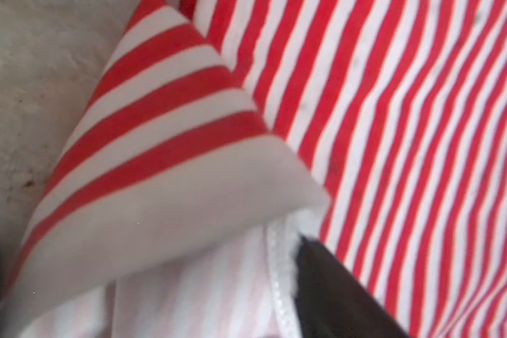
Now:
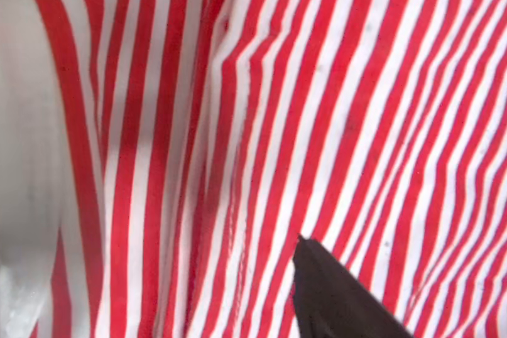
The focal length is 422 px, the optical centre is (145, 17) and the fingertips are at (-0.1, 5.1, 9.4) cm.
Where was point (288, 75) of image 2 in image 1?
[267, 113]
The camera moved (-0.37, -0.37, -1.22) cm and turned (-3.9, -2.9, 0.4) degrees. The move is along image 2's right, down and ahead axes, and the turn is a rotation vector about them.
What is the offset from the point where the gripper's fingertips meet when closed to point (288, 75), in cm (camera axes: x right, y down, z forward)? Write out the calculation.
Match in image 1: (267, 113)
Lens distortion: small
With the camera's turn undone = (267, 113) rotated by (3.9, 2.9, -0.4) degrees = (289, 84)
Parallax in y = 84 - 75 = 9 px, too small to triangulate
Estimated depth ≈ 11.4 cm
Right of the camera = (x - centre x) × depth / focal length = (288 - 145) × 11.4 / 422 = 3.9 cm
Down from the camera = (y - centre y) × depth / focal length = (75 - 17) × 11.4 / 422 = 1.6 cm
From the fingertips = (right, down, depth) - fingertips = (3.9, 1.6, 11.4) - (-0.1, 5.1, 9.4) = (4.0, -3.5, 2.0) cm
Between the fingers? no
